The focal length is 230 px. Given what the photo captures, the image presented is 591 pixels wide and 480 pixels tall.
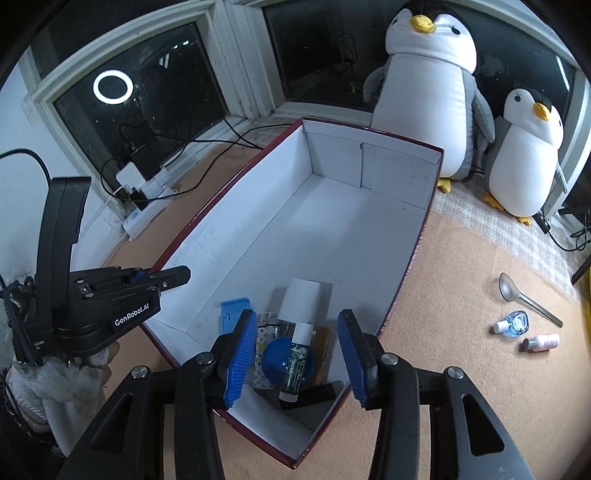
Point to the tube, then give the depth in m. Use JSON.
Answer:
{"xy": [296, 362], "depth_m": 0.176}

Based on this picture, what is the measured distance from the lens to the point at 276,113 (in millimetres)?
512

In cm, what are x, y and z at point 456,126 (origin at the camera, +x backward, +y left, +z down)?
(-21.3, -21.5, -17.6)

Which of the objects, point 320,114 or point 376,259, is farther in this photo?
point 320,114

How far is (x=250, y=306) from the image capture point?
0.819 feet

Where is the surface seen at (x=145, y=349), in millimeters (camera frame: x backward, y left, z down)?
(-243, 205, 125)

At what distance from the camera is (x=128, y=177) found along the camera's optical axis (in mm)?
329

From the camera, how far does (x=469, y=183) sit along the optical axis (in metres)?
0.295

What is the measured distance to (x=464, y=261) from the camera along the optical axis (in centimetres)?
23.0

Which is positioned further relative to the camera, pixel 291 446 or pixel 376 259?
pixel 376 259

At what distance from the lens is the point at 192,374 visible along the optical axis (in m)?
0.066

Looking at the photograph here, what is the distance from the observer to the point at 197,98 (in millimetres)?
417

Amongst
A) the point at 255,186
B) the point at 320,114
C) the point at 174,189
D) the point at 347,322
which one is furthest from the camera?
the point at 320,114

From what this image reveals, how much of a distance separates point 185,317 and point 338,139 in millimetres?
292

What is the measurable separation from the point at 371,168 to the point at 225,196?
0.193 meters

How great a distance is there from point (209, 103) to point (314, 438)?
645mm

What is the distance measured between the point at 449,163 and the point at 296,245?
255 mm

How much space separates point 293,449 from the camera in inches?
4.08

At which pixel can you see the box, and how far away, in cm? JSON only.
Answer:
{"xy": [369, 240], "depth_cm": 27.0}
